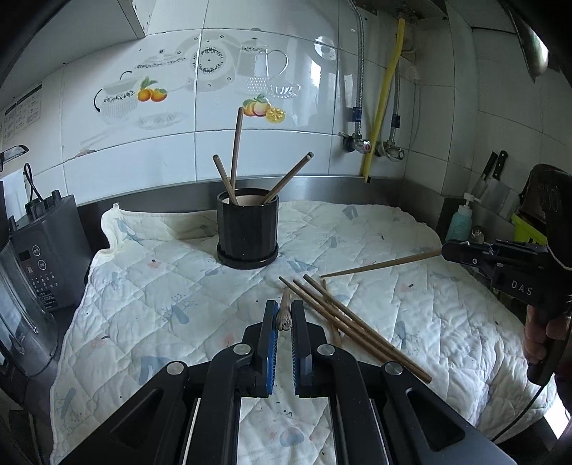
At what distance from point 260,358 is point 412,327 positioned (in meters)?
0.268

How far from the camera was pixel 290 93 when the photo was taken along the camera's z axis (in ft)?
1.344

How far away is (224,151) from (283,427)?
481mm

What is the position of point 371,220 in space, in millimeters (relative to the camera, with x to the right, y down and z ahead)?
(230, -76, 558)

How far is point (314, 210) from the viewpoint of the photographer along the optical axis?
0.529 m

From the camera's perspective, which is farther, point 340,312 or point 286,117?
point 286,117

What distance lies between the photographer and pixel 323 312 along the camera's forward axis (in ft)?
0.911

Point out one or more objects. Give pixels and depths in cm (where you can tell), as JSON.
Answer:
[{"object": "chopstick", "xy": [284, 311]}, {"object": "quilted cloth", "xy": [150, 297], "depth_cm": 27.9}, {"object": "black holder", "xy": [247, 229], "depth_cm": 33.7}]

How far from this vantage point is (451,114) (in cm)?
42.1

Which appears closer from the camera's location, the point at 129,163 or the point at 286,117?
the point at 129,163

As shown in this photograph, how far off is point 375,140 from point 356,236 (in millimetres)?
293

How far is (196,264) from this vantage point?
35.9 centimetres

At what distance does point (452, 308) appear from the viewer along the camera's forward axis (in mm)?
284

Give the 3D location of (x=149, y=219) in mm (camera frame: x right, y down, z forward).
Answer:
(-285, -61, 392)

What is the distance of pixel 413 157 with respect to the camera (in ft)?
2.008

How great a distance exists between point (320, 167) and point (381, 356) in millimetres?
463

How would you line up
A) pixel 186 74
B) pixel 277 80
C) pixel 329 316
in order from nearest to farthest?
1. pixel 329 316
2. pixel 186 74
3. pixel 277 80

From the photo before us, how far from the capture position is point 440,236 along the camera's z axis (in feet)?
1.865
